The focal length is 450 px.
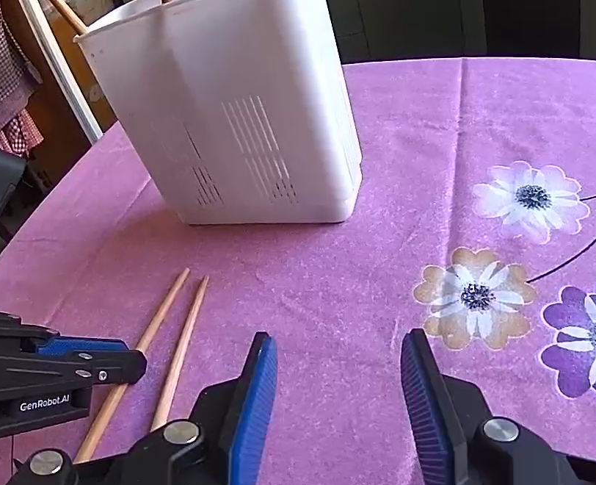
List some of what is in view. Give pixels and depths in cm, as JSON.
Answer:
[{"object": "holder", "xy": [233, 120], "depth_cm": 23.8}]

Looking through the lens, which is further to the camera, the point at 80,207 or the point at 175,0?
the point at 80,207

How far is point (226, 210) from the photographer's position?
0.300m

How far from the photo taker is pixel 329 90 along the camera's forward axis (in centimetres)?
22.6

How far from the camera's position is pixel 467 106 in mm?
337

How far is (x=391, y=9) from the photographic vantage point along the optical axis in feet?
5.137

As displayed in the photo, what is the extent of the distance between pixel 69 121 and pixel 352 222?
49.87 inches

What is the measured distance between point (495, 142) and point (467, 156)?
1.08 inches

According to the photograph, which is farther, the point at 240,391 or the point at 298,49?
the point at 298,49

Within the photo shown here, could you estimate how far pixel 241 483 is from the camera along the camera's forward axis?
2.90 inches

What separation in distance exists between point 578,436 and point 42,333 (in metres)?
0.260

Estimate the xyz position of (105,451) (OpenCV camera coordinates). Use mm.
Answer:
(-105, 111, 208)

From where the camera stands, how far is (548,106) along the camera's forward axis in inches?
12.18

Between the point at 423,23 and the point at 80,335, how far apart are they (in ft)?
5.720

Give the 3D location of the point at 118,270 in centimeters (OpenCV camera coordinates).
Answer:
(-13.2, 2.0, 31.5)

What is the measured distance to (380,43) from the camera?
1.668 m

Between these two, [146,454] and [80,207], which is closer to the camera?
[146,454]

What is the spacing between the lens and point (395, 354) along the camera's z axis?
20.6 centimetres
